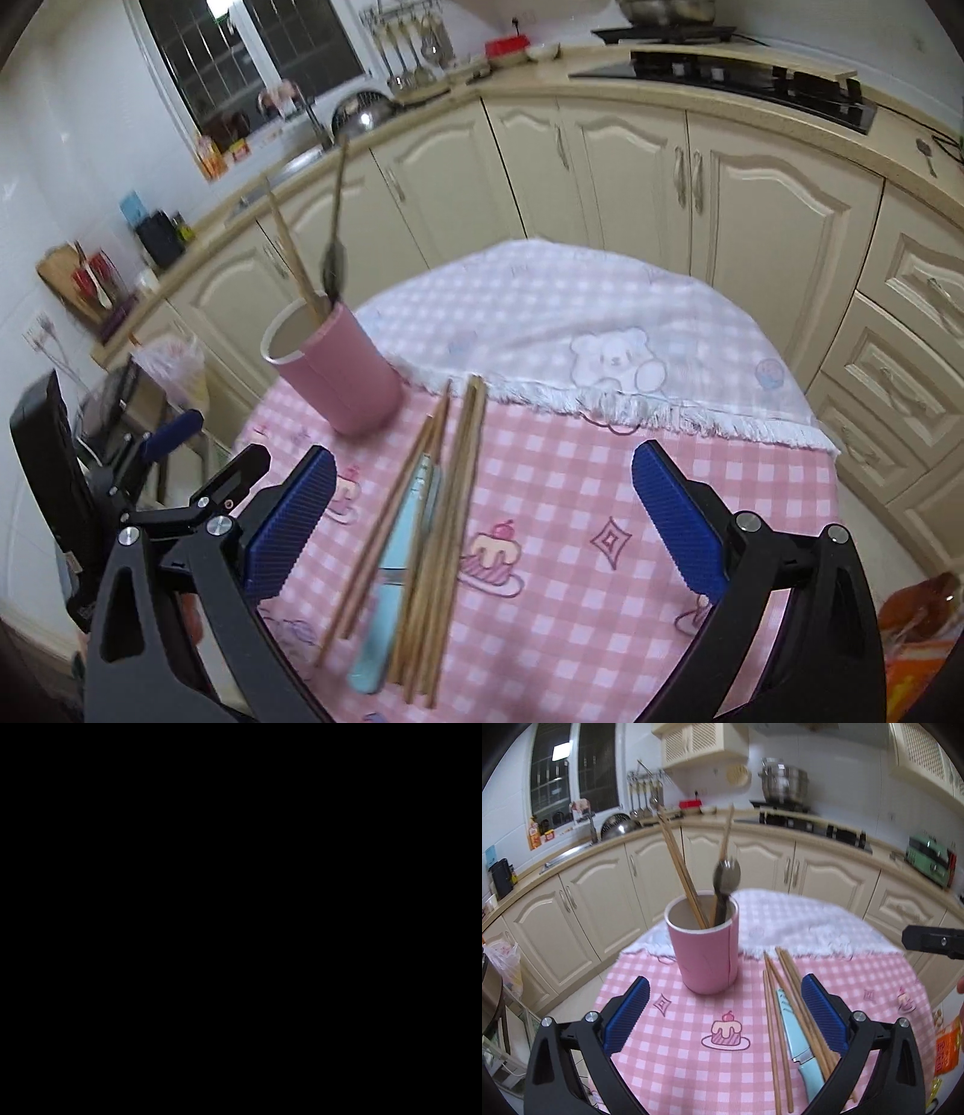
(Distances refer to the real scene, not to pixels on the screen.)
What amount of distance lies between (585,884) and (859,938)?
3.854 ft

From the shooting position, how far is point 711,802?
1.517m

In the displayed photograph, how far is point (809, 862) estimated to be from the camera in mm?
750

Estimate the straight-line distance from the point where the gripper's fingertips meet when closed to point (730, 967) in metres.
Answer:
0.087

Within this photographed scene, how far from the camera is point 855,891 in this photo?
659 millimetres

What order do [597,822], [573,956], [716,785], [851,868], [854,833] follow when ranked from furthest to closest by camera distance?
[716,785] > [597,822] > [573,956] > [854,833] > [851,868]

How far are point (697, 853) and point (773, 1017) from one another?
1.173 meters

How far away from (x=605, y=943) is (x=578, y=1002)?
462 millimetres

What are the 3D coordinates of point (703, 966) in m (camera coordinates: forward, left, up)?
(0.197, 0.023, -0.044)

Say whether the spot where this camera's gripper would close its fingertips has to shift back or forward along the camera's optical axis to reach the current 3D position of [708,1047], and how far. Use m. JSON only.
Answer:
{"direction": "forward", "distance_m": 0.046}

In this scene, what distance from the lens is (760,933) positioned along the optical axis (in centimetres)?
32.2

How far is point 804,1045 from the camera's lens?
0.547ft

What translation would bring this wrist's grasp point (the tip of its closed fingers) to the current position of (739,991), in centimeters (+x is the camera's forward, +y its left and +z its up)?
(10.7, -1.9, -5.5)

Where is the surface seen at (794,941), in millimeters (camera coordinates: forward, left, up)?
(305, -120, -30)

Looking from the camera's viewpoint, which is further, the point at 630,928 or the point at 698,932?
the point at 630,928

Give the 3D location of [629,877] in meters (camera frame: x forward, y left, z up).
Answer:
(1.013, 0.590, 0.290)

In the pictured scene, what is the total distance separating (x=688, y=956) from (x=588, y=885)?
3.222ft

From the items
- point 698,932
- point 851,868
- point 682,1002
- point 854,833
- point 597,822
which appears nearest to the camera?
point 698,932

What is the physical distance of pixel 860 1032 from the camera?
0.052 meters

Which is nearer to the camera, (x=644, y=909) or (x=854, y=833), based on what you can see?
(x=854, y=833)

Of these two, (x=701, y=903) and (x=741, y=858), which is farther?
(x=741, y=858)

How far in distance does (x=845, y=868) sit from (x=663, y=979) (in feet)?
2.580

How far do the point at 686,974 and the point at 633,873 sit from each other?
1032 mm

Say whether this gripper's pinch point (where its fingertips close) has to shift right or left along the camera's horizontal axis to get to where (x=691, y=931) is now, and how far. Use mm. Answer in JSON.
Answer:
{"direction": "left", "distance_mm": 30}

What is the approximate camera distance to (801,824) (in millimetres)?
770

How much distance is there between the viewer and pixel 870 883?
591 mm

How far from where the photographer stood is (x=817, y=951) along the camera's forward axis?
11.04 inches
